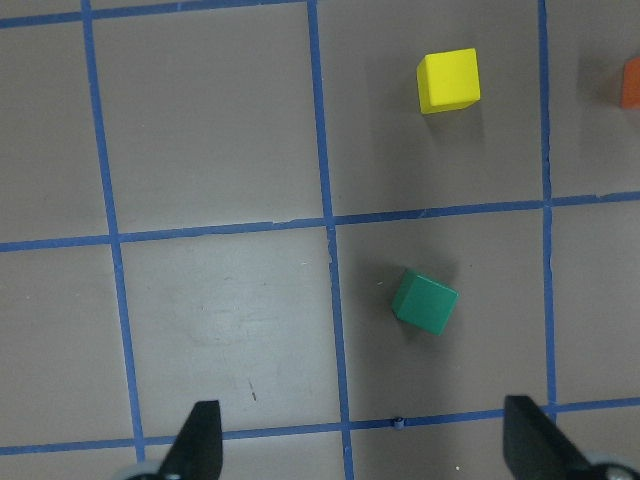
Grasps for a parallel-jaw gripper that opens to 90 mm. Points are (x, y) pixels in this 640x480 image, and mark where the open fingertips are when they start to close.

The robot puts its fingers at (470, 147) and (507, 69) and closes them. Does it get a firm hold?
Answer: No

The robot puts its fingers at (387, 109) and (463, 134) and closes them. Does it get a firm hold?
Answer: No

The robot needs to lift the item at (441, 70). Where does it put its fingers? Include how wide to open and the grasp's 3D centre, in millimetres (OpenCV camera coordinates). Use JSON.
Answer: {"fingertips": [[425, 122], [465, 46]], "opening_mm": 86, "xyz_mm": [126, -162, 478]}

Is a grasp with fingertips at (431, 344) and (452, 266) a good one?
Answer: Yes

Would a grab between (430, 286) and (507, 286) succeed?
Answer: No

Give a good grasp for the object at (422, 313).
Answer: [[382, 293], [458, 302]]

